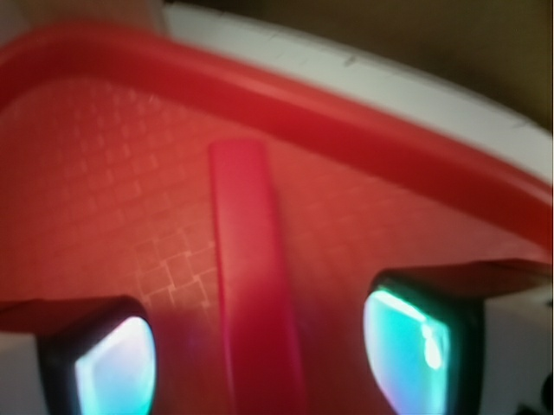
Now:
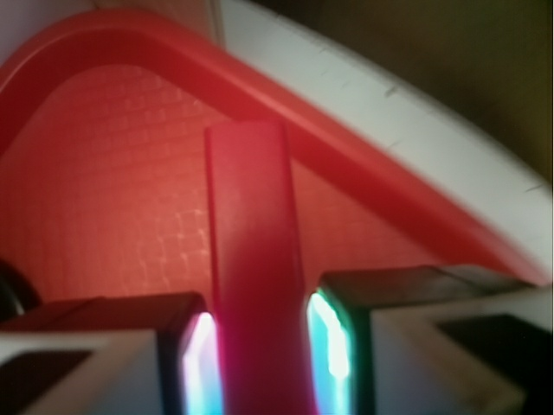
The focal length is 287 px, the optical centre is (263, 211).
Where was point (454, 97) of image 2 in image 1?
[412, 55]
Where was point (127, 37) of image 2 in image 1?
[71, 48]
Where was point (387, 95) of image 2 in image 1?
[347, 65]
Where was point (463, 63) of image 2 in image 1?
[413, 19]
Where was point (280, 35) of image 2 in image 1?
[229, 29]
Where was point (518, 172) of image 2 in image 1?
[496, 113]
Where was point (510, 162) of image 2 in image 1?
[486, 106]
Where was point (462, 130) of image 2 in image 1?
[430, 84]
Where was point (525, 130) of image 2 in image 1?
[491, 71]
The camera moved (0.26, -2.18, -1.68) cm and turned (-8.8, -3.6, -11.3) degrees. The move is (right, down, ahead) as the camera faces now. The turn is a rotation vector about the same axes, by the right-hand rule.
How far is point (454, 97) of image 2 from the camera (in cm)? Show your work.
Same point in image 1: (412, 55)
Lens distortion: too large to triangulate
Depth by eye ≈ 12.9 cm
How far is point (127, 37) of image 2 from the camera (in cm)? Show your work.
Same point in image 1: (71, 48)
Lens distortion: too large to triangulate
Depth by eye ≈ 11.8 cm
